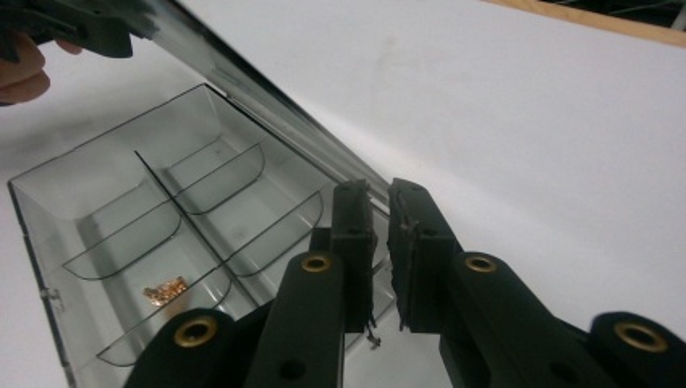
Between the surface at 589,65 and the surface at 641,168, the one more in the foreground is the surface at 641,168.
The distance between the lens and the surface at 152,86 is 33.3 centimeters.
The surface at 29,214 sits 18.1 centimeters from the camera.
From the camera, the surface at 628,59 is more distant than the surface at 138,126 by 5.8 centimeters.
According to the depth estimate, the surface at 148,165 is 22.5 centimeters from the camera.
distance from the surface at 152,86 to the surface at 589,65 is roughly 38.0 centimeters
